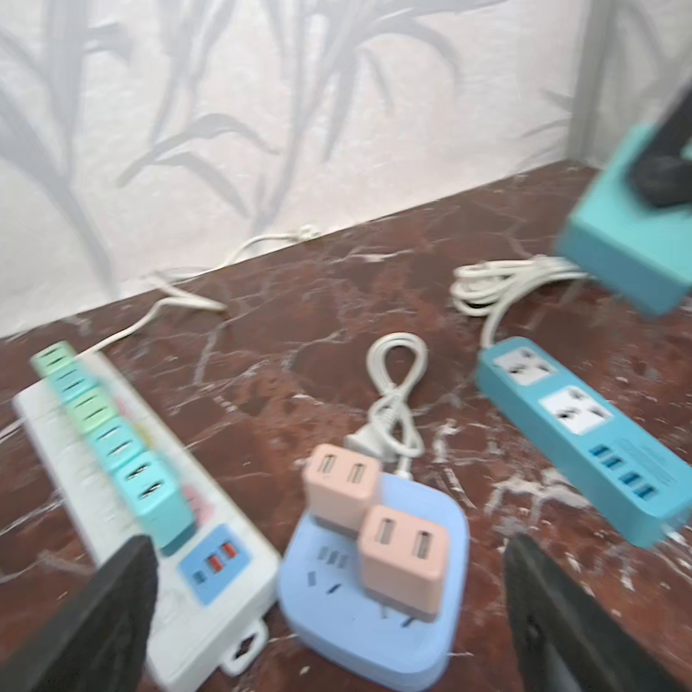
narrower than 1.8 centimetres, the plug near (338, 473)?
no

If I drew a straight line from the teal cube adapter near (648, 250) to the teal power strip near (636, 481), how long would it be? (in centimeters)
19.2

